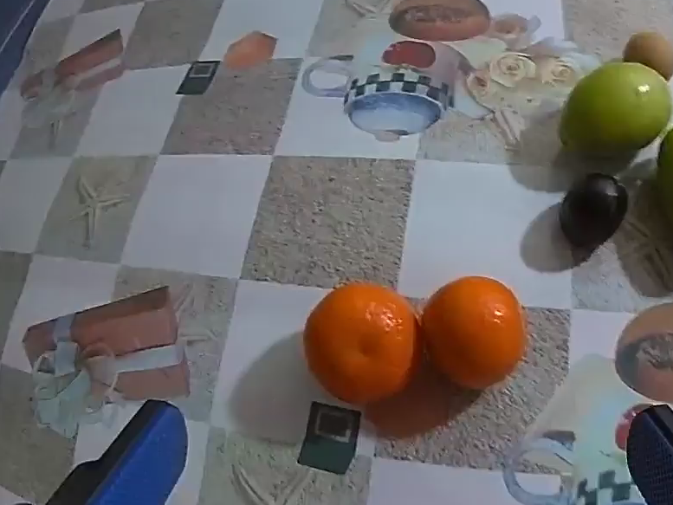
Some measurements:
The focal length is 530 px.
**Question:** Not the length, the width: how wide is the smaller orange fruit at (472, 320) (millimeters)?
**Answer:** I'd estimate 33 mm.

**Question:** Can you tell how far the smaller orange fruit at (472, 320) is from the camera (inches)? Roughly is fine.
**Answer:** I'd say 6 in.

